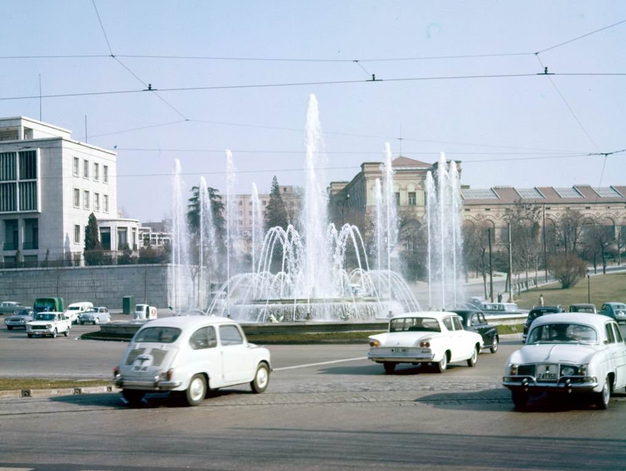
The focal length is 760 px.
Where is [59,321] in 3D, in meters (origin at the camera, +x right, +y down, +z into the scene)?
(-14.56, 4.94, 43.78)

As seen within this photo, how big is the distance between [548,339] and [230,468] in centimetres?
732

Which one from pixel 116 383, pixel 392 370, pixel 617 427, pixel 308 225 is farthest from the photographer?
pixel 308 225

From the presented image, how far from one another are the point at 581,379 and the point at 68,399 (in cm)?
957

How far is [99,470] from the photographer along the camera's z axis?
843 centimetres

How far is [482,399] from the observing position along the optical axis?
563 inches

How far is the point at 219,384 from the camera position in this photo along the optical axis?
14.3 metres

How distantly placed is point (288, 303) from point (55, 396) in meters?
23.3

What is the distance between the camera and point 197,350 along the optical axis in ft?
45.5

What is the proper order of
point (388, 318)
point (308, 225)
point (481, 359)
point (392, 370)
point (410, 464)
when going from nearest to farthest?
point (410, 464)
point (392, 370)
point (481, 359)
point (388, 318)
point (308, 225)

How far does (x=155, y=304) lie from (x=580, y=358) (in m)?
68.8

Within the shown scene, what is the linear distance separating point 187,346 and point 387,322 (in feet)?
66.2

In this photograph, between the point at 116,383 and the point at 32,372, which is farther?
the point at 32,372

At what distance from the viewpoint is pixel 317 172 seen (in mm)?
44875

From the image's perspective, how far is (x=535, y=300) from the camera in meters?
73.0

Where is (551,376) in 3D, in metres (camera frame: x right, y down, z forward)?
(3.90, 2.30, 12.43)

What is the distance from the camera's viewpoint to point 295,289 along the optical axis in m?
42.3

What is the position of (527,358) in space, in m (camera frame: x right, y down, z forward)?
(3.62, 2.06, 12.82)

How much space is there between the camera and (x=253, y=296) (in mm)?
46125

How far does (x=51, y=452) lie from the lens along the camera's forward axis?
955 cm

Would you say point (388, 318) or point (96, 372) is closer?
point (96, 372)

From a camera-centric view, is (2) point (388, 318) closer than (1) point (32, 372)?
No

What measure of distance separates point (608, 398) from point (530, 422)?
2.20 m
